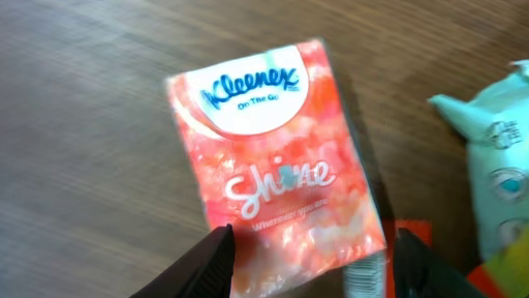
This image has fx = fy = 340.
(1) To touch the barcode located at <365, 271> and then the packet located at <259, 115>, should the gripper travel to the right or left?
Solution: left
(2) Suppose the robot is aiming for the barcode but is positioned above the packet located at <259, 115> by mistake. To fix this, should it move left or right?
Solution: right
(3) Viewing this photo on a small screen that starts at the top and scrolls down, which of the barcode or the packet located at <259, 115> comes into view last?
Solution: the barcode
